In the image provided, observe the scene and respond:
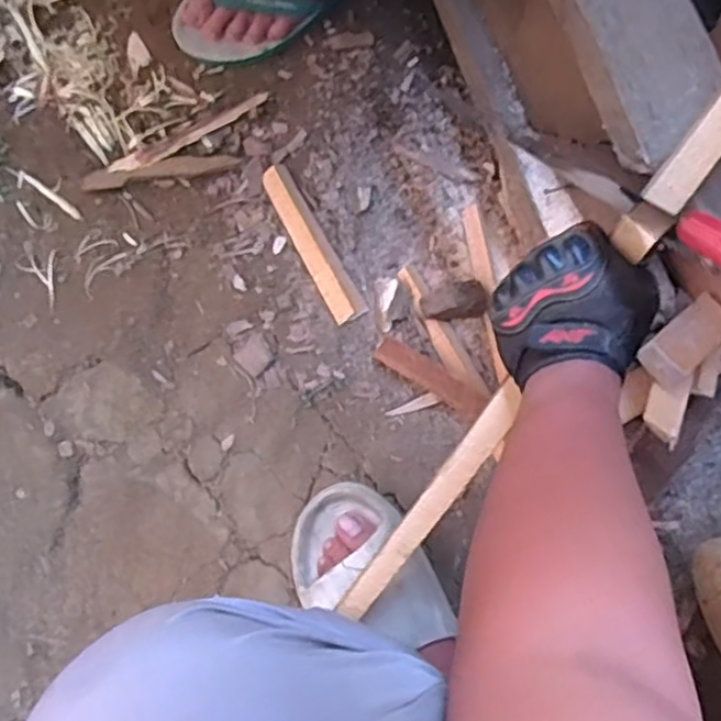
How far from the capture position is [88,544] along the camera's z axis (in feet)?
2.359

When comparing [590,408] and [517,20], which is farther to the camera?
[517,20]

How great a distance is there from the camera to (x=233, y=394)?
740 mm

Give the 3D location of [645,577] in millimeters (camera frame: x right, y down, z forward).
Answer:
(122, 93, 318)

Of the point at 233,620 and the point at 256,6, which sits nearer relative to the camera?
the point at 233,620

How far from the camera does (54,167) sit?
0.790 metres

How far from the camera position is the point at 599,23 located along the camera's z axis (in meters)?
0.560

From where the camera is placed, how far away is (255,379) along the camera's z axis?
2.433ft

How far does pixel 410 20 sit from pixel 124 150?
1.121 feet

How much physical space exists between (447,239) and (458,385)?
162 millimetres

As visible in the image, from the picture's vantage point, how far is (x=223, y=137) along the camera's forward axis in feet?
2.566

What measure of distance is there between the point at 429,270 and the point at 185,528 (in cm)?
35.2

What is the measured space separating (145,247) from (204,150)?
0.120m

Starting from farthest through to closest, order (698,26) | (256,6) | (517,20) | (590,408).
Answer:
(256,6) > (517,20) > (698,26) > (590,408)

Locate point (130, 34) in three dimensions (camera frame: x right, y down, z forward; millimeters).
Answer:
(-246, -349, 796)

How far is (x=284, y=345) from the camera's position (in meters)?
0.747

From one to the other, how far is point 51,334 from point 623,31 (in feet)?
1.958

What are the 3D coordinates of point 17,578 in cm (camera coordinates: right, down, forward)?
(-33.0, 21.0, 71.5)

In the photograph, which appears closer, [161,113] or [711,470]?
[711,470]

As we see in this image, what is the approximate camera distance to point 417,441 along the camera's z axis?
28.68 inches

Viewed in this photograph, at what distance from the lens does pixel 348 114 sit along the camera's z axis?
0.788 m

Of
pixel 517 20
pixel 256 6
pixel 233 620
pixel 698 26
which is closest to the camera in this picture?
pixel 233 620
